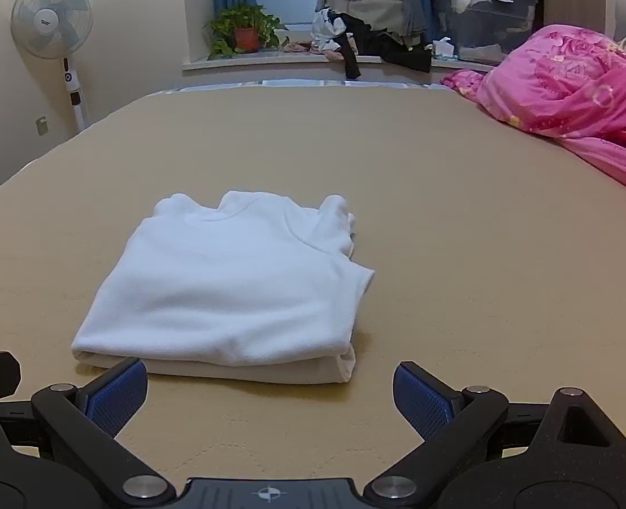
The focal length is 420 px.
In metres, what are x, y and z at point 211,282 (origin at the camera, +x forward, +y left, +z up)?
(0.340, 0.083, -0.023)

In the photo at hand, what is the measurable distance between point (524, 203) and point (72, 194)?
0.752 m

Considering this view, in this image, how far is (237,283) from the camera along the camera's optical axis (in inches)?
13.57

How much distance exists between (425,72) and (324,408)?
6.118 feet

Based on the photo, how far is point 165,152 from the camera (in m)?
0.809

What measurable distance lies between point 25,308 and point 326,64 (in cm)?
181.7

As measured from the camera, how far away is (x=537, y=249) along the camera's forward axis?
48.6 cm

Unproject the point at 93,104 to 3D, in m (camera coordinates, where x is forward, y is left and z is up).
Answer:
(1.902, 1.126, 0.794)

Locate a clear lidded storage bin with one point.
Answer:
(483, 18)

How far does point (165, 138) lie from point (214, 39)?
149.6cm

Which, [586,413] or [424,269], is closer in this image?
[586,413]

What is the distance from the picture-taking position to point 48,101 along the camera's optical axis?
1770mm

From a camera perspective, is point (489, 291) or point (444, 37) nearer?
point (489, 291)

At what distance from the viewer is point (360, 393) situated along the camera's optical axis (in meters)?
0.305

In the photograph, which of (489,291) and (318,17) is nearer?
(489,291)

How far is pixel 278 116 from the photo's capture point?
1.026 metres

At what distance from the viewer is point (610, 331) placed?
1.143ft

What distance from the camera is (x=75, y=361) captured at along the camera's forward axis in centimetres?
32.2
